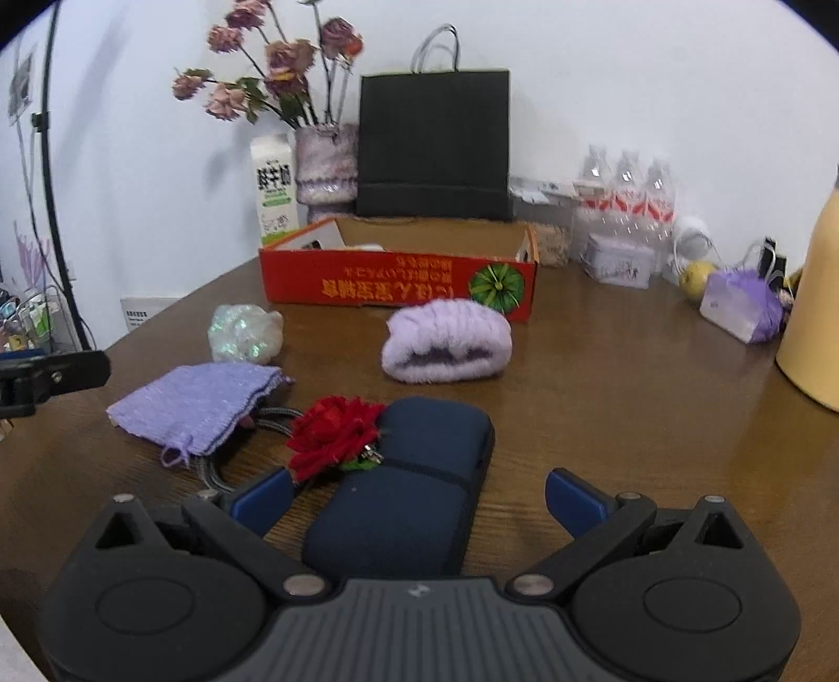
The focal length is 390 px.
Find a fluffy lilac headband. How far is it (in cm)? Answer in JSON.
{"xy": [447, 341], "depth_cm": 28.0}
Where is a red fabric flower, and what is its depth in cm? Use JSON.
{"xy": [336, 436], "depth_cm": 19.3}
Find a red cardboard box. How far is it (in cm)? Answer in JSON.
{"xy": [399, 281], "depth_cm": 41.1}
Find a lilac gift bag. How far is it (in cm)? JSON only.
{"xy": [742, 305], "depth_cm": 38.8}
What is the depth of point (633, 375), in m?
0.326
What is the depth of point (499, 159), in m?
0.518
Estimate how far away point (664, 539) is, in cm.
7.5
